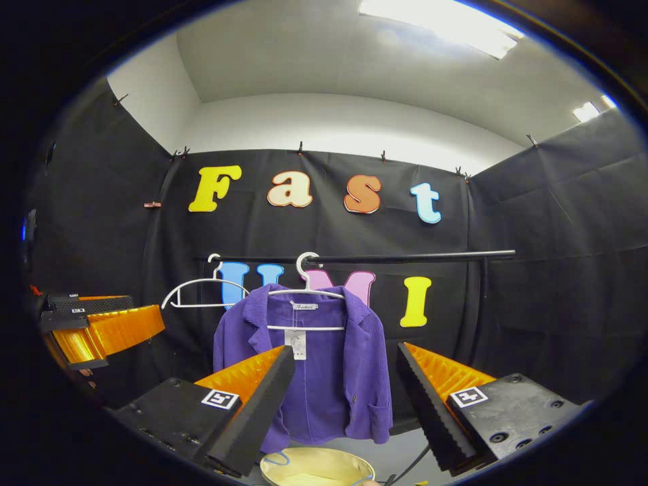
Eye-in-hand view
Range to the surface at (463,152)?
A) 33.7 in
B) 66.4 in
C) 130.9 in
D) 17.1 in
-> B
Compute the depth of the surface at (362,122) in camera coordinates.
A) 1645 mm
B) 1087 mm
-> A
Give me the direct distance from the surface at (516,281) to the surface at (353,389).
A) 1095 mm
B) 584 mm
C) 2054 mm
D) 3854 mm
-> A
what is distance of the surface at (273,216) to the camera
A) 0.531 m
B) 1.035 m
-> B
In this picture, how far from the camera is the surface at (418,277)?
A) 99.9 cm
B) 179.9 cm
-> A
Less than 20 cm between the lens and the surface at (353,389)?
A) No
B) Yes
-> A
